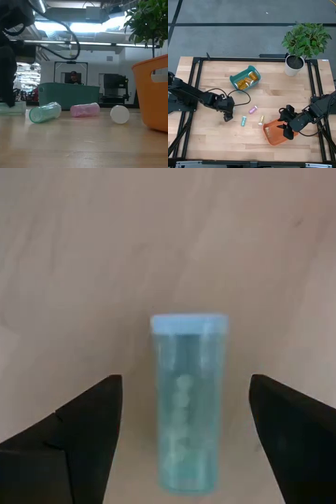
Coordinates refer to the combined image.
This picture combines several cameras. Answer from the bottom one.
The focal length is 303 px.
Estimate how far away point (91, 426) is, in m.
0.08
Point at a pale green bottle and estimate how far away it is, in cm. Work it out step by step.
Pixel: (187, 401)
Endpoints: (158, 403), (220, 403)
Size in the image = 220 − 158 = 62 px
Real size ≈ 2.7 cm
Depth = focal length × real size / size in the image = 303 × 2.7 / 62 = 13.2 cm
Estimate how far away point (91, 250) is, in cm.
12.7
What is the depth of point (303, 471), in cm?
7.2
